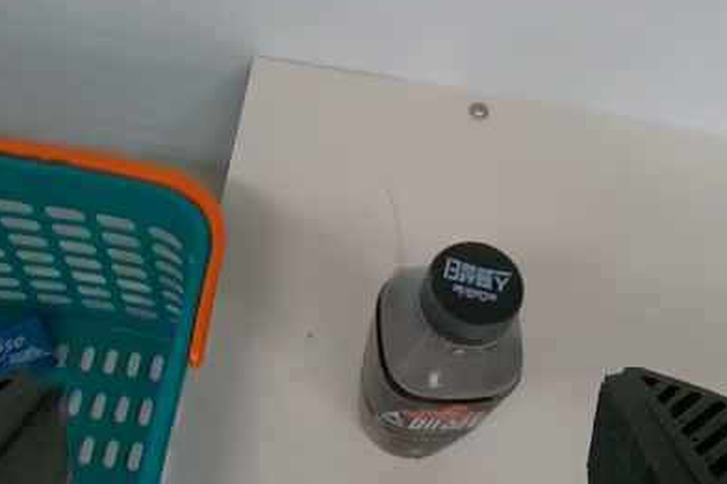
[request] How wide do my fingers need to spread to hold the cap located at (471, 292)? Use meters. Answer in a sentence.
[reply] Side to side, the width of the cap located at (471, 292) is about 0.037 m.
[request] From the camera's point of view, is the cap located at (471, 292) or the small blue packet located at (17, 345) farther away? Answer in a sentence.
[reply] Looking at the small blue packet located at (17, 345) and the cap located at (471, 292), the one further back is the small blue packet.
